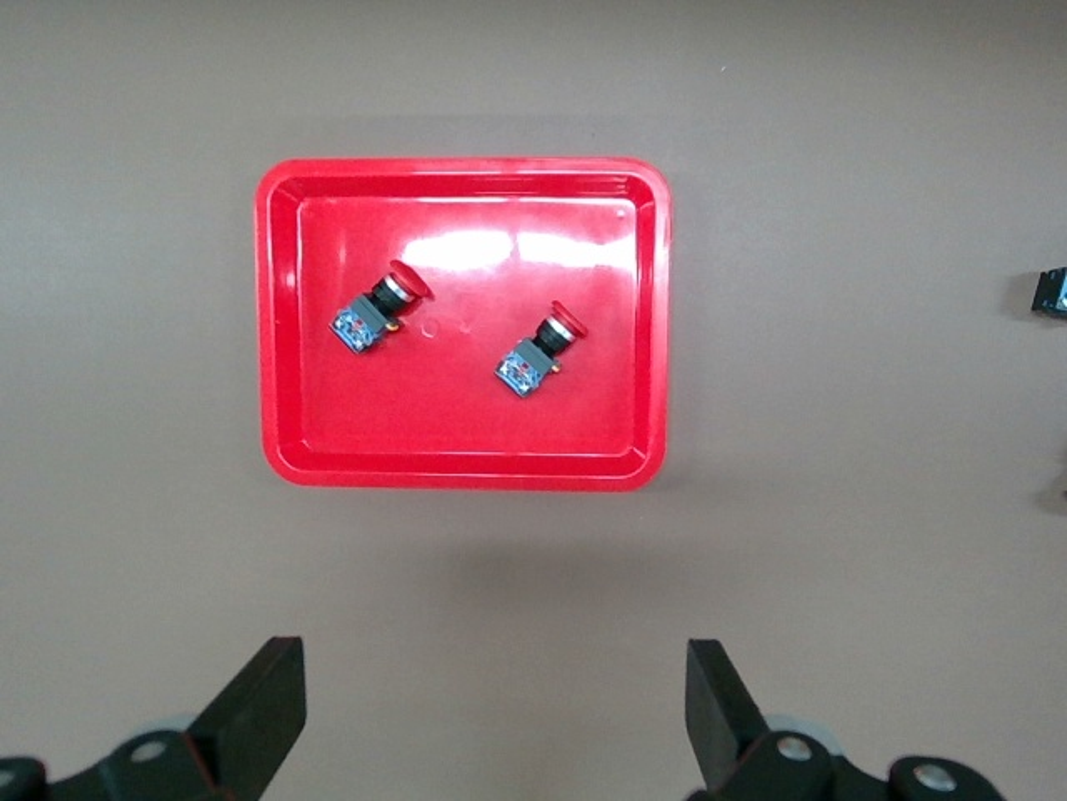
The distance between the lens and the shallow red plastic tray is 53.3 cm.
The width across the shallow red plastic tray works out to 32.8 cm.
